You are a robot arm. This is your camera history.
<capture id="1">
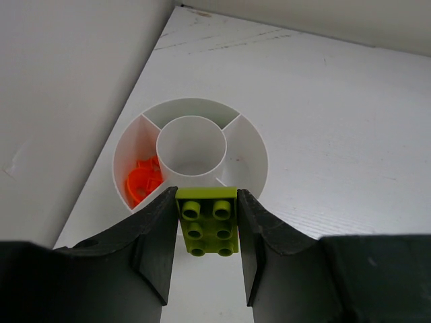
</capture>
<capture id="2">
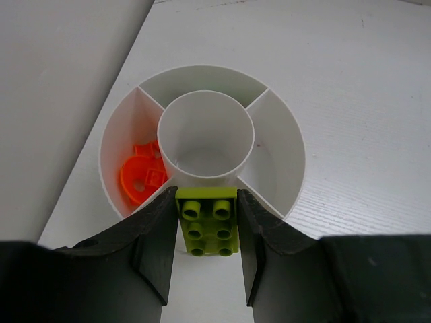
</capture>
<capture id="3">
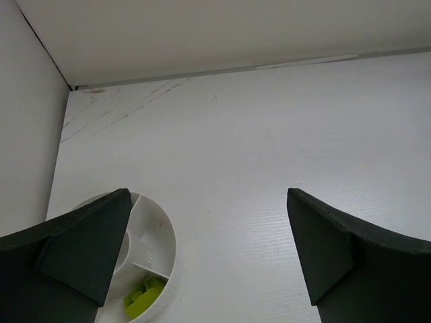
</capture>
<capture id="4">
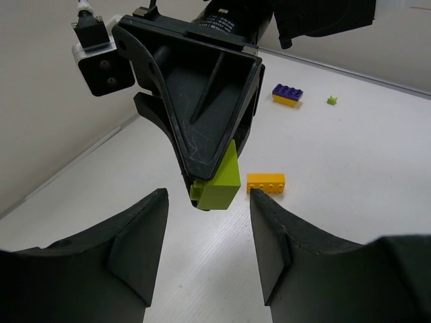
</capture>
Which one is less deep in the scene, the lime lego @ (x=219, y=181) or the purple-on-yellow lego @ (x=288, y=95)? lime lego
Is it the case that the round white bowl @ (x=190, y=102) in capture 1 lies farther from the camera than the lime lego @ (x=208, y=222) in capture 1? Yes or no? yes
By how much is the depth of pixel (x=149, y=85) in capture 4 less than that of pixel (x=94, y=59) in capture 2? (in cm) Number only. 9.8
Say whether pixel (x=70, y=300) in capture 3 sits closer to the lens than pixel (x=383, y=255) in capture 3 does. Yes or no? no
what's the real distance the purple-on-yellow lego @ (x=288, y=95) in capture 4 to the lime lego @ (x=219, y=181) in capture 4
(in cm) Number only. 51.0
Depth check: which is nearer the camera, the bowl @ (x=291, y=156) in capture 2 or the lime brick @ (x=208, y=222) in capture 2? lime brick
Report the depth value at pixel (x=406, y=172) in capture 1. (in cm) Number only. 36.8
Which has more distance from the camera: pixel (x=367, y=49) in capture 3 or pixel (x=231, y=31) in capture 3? pixel (x=367, y=49) in capture 3
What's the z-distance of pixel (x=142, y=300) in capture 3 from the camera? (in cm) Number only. 28.3
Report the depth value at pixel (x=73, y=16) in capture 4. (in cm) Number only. 43.1
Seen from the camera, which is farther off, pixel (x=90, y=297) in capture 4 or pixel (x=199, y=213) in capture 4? pixel (x=199, y=213) in capture 4
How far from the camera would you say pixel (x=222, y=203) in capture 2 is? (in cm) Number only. 13.2
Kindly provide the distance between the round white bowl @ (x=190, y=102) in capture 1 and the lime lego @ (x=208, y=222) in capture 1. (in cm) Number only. 17.5
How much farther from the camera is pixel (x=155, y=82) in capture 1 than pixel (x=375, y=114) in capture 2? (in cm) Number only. 9.0
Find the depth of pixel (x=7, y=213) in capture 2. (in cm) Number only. 24.5
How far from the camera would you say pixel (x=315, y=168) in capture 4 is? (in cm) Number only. 48.8
